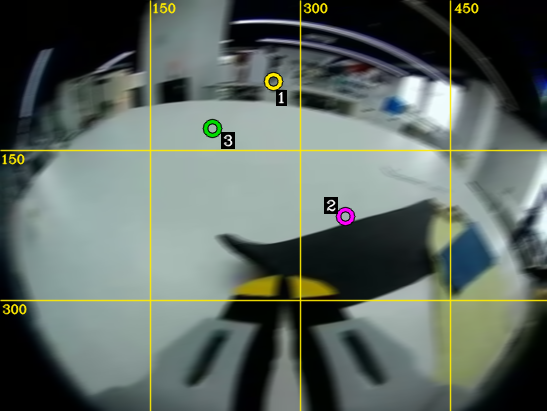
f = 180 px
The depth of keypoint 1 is 1950 millimeters.
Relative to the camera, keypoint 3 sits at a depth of 511 millimeters.
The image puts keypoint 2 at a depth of 280 millimeters.
